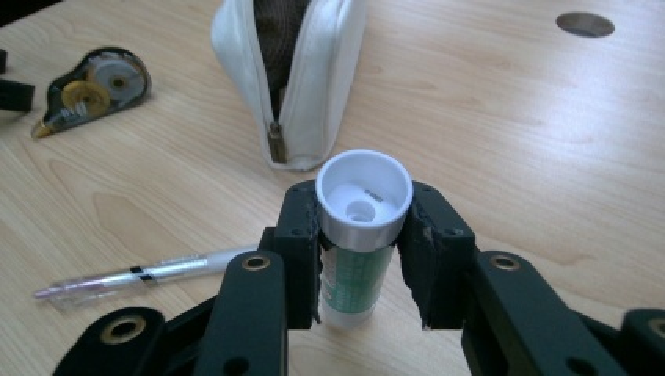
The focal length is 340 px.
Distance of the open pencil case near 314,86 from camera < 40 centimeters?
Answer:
Yep
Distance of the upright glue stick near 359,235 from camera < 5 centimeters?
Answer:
Nope
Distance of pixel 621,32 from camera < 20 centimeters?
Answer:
Nope
